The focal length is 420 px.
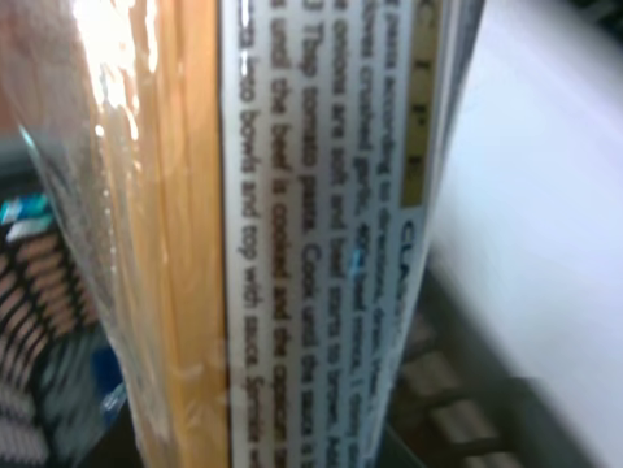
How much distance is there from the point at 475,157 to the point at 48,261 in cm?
35.3

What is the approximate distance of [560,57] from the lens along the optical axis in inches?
12.89

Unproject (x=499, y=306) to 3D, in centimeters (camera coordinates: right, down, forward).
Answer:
(17.6, 6.8, 41.6)

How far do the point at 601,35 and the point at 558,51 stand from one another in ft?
0.123

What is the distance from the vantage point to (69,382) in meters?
0.384

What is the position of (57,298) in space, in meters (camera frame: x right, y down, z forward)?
(-0.205, 0.052, 0.322)

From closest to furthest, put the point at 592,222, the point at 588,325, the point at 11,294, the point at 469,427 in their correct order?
1. the point at 11,294
2. the point at 469,427
3. the point at 592,222
4. the point at 588,325

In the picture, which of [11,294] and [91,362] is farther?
[91,362]

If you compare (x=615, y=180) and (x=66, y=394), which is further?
(x=66, y=394)

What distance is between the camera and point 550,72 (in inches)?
12.92

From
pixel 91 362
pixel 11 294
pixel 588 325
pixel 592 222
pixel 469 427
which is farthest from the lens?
pixel 91 362

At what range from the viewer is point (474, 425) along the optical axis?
0.308m

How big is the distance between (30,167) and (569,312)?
1.358 ft

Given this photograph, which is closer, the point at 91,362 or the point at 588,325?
the point at 588,325

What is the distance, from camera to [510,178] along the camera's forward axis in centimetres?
36.3

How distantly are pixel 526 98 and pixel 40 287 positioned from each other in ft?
1.308

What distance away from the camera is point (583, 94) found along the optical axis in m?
0.320

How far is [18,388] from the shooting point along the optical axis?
0.327 m

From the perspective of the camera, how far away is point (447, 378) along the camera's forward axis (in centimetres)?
31.2

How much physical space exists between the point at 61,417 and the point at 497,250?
42.7 centimetres

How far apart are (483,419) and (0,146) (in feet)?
1.146

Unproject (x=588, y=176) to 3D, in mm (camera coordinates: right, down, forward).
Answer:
(201, -42, 324)

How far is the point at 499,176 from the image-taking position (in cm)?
36.9
